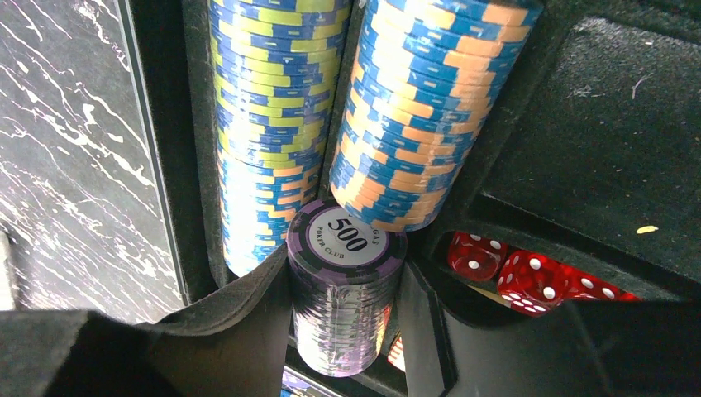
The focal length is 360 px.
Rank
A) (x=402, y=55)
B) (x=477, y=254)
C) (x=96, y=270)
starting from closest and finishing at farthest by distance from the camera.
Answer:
(x=402, y=55), (x=477, y=254), (x=96, y=270)

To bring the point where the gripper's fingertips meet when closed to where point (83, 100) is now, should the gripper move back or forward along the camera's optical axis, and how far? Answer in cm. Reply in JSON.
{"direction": "forward", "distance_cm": 6.1}

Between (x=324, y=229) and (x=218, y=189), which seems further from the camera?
(x=218, y=189)

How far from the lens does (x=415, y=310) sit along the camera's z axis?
7.7 centimetres

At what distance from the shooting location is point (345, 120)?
103 millimetres

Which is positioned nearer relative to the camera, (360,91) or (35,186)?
(360,91)

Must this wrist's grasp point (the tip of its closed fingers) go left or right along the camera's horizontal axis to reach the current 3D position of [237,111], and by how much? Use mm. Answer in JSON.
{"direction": "left", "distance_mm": 26}

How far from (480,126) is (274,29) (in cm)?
5.8

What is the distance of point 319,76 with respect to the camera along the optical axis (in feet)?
0.33

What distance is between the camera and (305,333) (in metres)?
0.10

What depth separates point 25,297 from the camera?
563 millimetres

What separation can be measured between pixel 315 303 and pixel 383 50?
0.255 feet

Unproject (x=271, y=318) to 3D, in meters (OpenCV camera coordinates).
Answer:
(-0.016, 0.023, 0.072)

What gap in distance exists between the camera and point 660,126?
10.1 centimetres

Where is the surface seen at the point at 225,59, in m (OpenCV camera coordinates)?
(-0.034, -0.039, 0.097)

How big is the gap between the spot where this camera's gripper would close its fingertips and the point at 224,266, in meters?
0.07

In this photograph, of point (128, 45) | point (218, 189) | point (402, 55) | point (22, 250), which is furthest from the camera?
point (22, 250)

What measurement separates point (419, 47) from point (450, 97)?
0.01 metres

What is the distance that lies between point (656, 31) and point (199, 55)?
0.411 feet

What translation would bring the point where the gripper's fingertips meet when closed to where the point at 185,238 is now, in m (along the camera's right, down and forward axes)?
(-0.068, -0.001, 0.015)

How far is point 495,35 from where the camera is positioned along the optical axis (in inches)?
2.87

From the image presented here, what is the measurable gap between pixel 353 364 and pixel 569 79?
123 mm

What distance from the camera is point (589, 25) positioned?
0.307 feet

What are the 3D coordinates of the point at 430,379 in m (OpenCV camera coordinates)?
(0.013, 0.028, 0.057)

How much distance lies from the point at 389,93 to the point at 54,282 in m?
0.55

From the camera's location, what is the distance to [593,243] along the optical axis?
4.95 inches

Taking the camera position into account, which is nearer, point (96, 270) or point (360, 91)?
point (360, 91)
